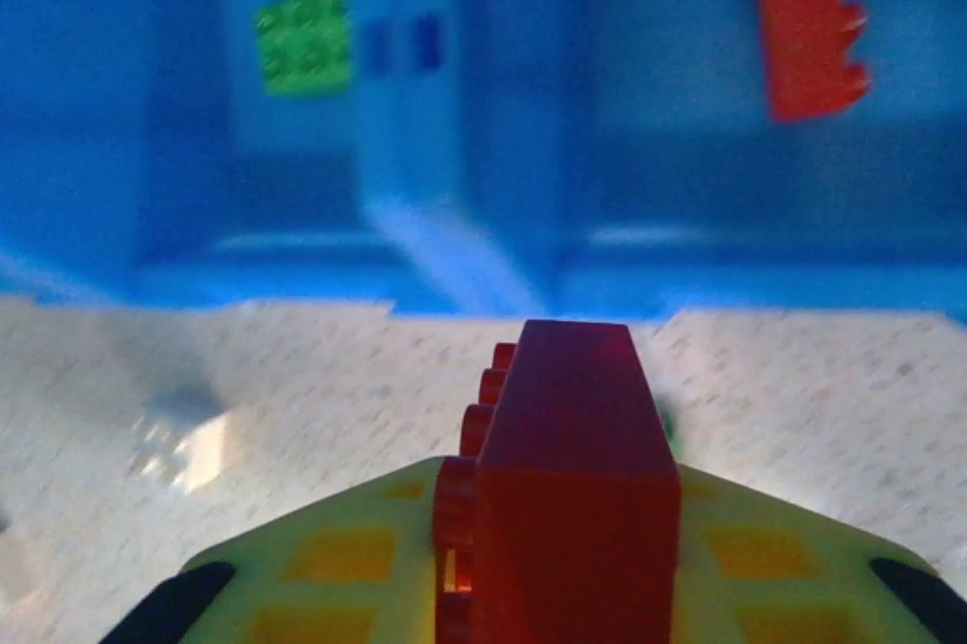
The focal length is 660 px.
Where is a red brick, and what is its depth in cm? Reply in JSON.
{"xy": [561, 477], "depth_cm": 6.2}
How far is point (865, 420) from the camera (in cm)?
21.1
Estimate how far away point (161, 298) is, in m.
0.224
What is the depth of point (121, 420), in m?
0.314
